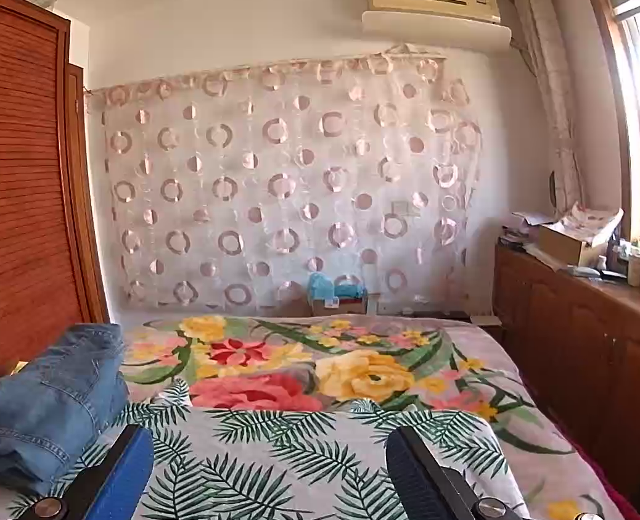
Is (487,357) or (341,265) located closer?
(487,357)

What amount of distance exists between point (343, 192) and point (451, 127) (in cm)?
69.5

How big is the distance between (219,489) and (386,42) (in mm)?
2161

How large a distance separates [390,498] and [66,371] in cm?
49.2

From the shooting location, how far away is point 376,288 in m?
2.098

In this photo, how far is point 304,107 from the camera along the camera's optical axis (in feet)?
6.416

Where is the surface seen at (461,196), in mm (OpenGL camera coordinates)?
(756, 361, -1978)

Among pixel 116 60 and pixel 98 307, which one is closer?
pixel 98 307

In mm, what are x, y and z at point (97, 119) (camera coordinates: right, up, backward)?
(-1289, 923, -1989)

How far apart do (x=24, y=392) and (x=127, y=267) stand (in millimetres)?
1889

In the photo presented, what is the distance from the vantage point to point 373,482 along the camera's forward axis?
0.359 m

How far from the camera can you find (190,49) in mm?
1930

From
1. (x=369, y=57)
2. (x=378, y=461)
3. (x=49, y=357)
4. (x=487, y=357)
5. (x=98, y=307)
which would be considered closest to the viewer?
(x=378, y=461)

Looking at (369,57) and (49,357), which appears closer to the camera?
(49,357)

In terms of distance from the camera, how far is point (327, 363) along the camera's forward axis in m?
1.135

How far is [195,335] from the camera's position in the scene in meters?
1.319

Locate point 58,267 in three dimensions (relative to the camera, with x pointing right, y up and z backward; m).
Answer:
(-0.889, 0.013, -1.127)

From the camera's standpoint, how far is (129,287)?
215.8 centimetres

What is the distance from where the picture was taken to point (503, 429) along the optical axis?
2.542ft

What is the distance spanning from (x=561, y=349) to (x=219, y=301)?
1.768 metres

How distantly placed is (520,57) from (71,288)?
250.3 centimetres

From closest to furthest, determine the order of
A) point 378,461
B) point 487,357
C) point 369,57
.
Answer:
point 378,461, point 487,357, point 369,57

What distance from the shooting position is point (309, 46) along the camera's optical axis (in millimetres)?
1907
